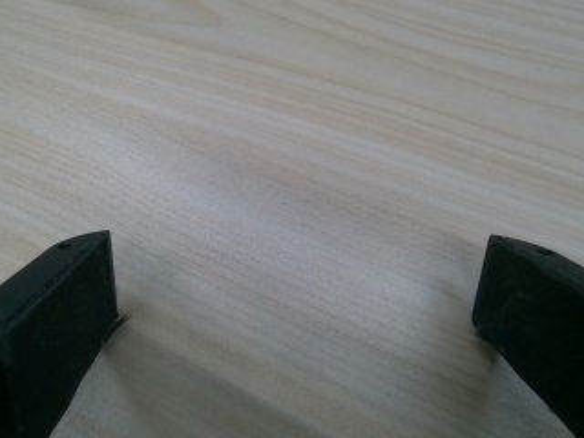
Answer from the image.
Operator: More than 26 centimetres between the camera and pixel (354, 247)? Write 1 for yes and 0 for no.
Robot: 0
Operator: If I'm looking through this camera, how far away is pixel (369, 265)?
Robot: About 10.9 centimetres.
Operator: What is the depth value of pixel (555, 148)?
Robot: About 13.2 centimetres.
